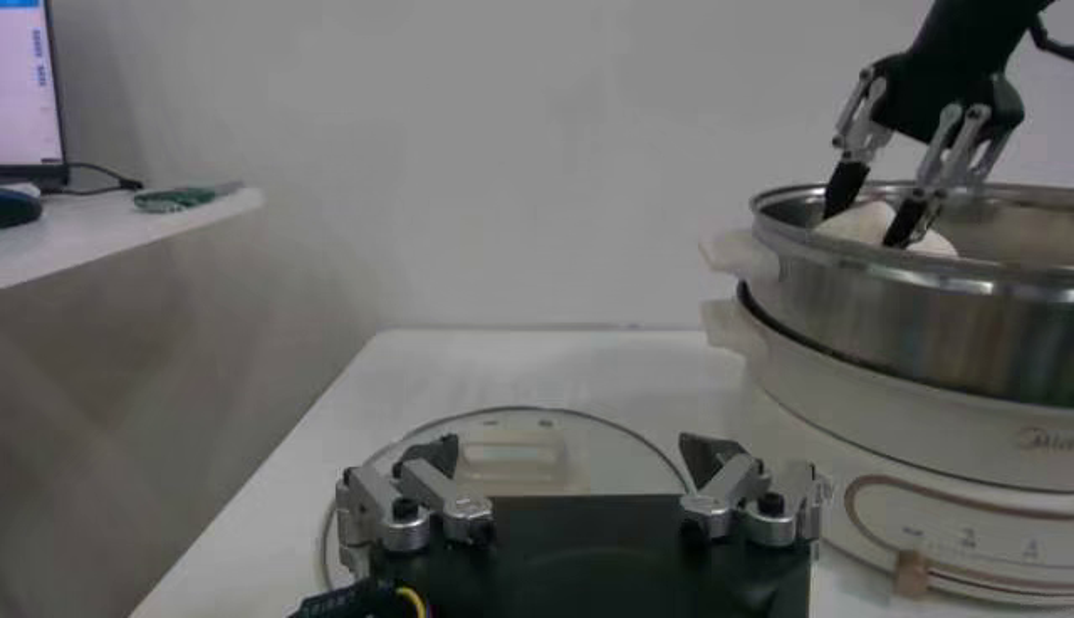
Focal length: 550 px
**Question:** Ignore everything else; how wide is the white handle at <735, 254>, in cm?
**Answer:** Approximately 4.4 cm.

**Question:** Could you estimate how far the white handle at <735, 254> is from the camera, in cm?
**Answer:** 38.9 cm or so.

